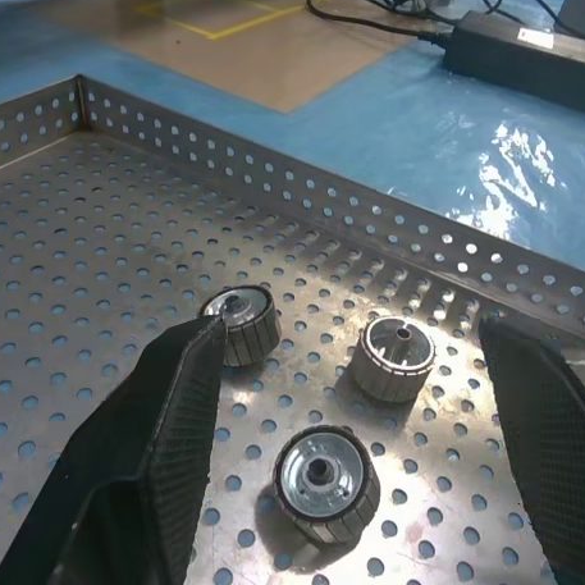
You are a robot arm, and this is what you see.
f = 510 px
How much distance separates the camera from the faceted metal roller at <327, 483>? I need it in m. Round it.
~0.17 metres.
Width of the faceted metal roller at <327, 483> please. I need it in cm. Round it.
~4 centimetres.
